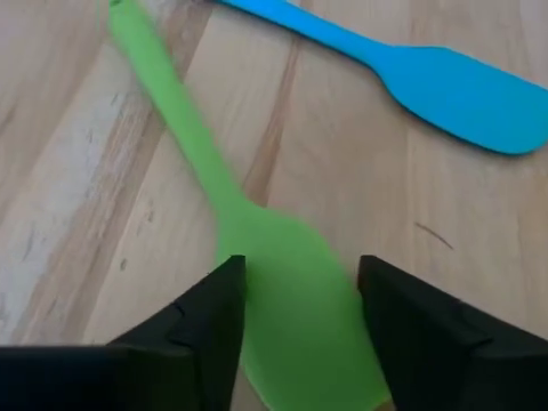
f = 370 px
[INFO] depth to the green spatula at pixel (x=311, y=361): 10.3 centimetres
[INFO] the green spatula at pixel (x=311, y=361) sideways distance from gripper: right 0.2 centimetres
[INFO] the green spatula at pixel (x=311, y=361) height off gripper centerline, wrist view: down 2.0 centimetres
